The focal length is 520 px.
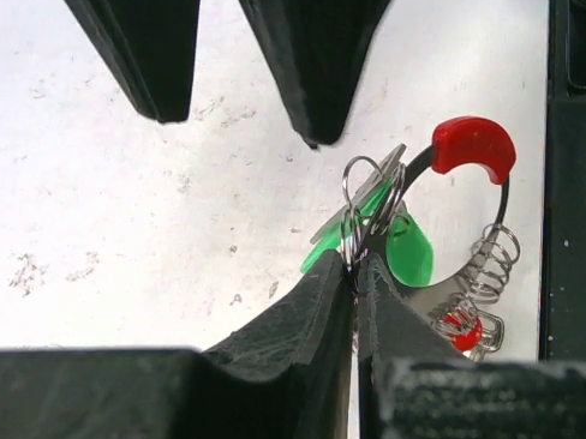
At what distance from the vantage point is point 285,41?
0.337ft

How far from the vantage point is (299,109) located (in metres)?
0.114

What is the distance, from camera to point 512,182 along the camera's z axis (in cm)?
31.0

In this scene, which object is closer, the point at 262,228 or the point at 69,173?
the point at 262,228

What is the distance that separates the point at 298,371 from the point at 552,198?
0.278 m

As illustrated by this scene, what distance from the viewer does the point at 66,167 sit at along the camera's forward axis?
45.6cm

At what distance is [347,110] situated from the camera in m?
0.120

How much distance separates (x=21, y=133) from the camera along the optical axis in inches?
19.76

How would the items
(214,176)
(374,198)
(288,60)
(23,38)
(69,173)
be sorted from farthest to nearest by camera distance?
(23,38) → (69,173) → (214,176) → (374,198) → (288,60)

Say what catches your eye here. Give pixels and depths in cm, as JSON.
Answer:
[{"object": "glossy red sleeve", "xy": [471, 143], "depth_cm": 16.6}]

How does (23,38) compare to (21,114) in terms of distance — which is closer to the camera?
(21,114)

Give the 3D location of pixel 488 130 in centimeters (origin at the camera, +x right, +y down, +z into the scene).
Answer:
(6.6, -3.0, 16.7)

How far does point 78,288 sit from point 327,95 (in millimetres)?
315

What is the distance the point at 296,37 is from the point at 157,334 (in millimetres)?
271

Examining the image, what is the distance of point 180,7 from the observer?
5.76 inches

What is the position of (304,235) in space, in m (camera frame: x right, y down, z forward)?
(0.009, 0.010, 0.341)

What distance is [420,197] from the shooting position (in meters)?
0.328

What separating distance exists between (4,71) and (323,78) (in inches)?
22.34
